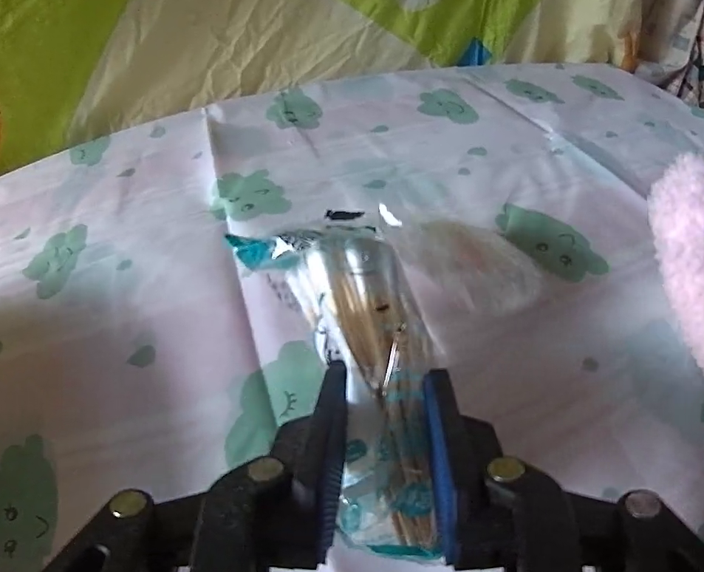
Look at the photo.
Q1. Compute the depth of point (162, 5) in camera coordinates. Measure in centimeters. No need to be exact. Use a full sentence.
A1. The distance between the lens and point (162, 5) is 28 cm.

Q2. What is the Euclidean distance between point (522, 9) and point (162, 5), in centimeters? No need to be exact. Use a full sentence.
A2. Measured point to point, point (522, 9) and point (162, 5) are 35 cm apart.

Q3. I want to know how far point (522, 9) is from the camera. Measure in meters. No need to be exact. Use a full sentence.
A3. Measured from the camera, point (522, 9) is 0.38 m away.

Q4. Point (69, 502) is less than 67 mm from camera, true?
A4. no

